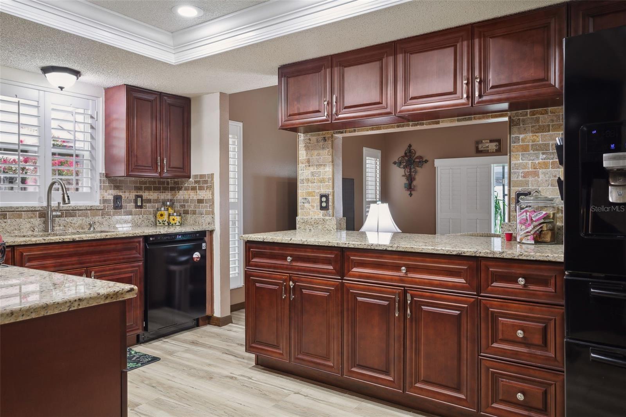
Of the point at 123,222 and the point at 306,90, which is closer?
the point at 306,90

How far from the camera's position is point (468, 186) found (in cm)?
693

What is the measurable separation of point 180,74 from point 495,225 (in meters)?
5.12

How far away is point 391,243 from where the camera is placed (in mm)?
2488

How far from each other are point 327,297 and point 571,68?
5.74ft

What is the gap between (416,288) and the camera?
7.76 feet

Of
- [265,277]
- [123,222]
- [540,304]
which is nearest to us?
[540,304]

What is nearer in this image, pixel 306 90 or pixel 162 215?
pixel 306 90

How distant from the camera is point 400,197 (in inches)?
304

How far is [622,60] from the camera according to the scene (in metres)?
1.73

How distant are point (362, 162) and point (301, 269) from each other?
474 centimetres

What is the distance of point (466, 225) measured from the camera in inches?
275

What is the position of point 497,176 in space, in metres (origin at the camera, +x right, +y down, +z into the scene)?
(2.84, -0.49, 6.68)

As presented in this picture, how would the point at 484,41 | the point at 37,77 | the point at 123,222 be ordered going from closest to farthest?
1. the point at 484,41
2. the point at 37,77
3. the point at 123,222

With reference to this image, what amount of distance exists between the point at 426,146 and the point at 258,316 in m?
5.34

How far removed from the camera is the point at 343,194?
6.55 m

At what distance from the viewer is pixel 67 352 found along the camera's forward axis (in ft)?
3.63

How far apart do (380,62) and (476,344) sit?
5.88 feet

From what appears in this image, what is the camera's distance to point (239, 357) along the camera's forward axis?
10.7ft

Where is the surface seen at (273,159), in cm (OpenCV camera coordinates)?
(-49, -61, 539)

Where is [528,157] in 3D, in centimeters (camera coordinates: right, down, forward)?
(129, -31, 259)

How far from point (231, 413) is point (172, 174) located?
2503 mm

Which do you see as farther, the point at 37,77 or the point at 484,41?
the point at 37,77
